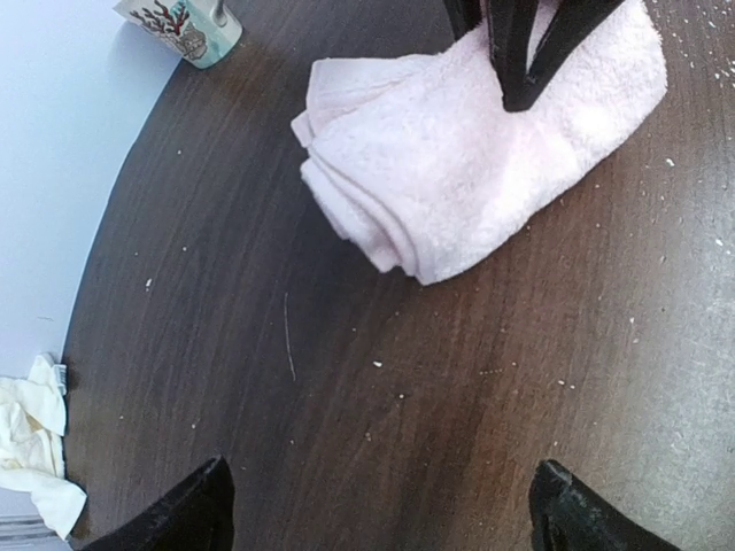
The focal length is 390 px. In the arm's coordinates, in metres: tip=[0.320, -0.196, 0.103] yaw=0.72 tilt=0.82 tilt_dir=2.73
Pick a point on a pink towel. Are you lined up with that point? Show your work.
Pink towel: at (422, 172)
Spot straight below the gripper: (462, 449)
Offset right in the image ≈ 0.010 m (measured in the arm's xy plane; from this camera angle, the point appears left of the landing spot)
Offset up in the image ≈ 0.095 m
Image right, in the arm's axes = (cos(yaw), sin(yaw)) = (cos(0.72), sin(0.72)) = (0.752, 0.659)
Image up, in the arm's axes = (-sin(yaw), cos(yaw)) = (-0.659, 0.752)
Move = offset right × image right + offset up × image up = 0.010 × (0.752, 0.659) + 0.095 × (-0.659, 0.752) = (-0.055, 0.078) m
Target = tip + move = (0.320, -0.196) + (-0.055, 0.078) = (0.265, -0.118) m
Length of the move = √((-0.055)² + 0.078²) = 0.095 m
Lined up (within 0.02 m)? 0.095 ≥ 0.02, so no
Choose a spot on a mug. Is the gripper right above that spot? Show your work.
Mug: at (200, 29)
Spot straight below the gripper: (462, 449)
Offset right in the image ≈ -0.228 m
Offset up in the image ≈ 0.381 m
Image right, in the arm's axes = (cos(yaw), sin(yaw)) = (cos(0.72), sin(0.72)) = (0.752, 0.659)
Image up, in the arm's axes = (-sin(yaw), cos(yaw)) = (-0.659, 0.752)
Move = offset right × image right + offset up × image up = -0.228 × (0.752, 0.659) + 0.381 × (-0.659, 0.752) = (-0.423, 0.136) m
Target = tip + move = (0.320, -0.196) + (-0.423, 0.136) = (-0.103, -0.060) m
Length of the move = √((-0.423)² + 0.136²) = 0.444 m
Lined up (within 0.02 m)? 0.444 ≥ 0.02, so no
